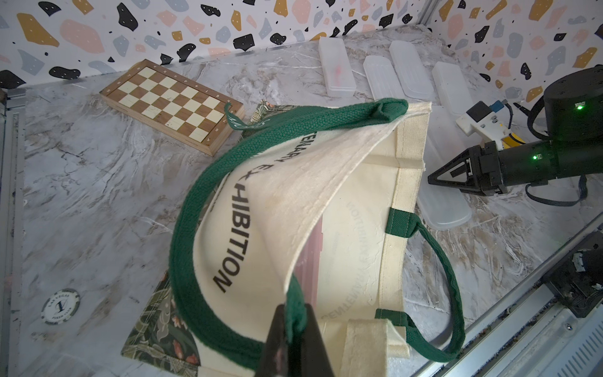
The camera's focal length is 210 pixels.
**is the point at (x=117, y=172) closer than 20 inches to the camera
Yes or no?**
yes

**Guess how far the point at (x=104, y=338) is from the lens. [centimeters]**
26.8

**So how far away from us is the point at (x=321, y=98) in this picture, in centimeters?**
51.8

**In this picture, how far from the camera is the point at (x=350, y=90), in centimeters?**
52.5

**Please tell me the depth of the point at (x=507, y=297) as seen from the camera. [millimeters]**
368

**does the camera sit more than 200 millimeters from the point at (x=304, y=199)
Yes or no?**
no

